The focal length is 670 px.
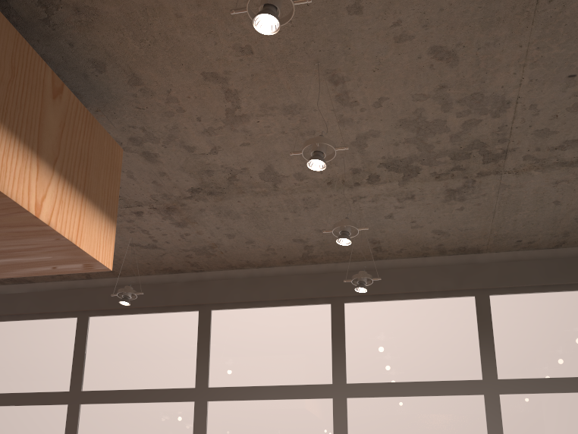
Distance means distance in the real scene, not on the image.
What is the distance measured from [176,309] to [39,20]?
2950 mm

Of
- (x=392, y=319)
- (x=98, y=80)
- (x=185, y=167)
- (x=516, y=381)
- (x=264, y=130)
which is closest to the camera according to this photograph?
(x=98, y=80)

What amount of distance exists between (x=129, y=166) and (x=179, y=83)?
845 millimetres

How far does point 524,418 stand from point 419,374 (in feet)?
2.37

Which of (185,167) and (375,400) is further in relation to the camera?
(375,400)

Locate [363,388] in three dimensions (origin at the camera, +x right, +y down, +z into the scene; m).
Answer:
(0.52, 1.20, 4.60)

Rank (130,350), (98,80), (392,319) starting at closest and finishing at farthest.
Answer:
(98,80) < (392,319) < (130,350)

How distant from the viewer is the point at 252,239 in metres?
4.58

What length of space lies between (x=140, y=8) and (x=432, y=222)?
2458 millimetres

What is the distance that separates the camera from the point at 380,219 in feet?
14.0

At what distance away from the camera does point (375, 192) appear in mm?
3899

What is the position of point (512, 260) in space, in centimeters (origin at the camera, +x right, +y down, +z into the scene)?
(158, 31, 476)

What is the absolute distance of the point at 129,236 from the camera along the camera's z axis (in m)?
4.53

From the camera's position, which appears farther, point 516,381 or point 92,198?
point 516,381

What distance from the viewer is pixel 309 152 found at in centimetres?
347

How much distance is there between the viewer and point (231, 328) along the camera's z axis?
498 cm

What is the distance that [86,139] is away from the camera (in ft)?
8.83

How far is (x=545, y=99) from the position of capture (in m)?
3.03

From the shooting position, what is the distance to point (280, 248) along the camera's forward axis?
186 inches

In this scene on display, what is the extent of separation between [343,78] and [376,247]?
80.2 inches

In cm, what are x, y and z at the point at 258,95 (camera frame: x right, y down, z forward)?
(-14, -53, 300)

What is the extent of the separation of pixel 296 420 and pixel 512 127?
2515 mm

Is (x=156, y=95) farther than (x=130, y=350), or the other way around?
(x=130, y=350)
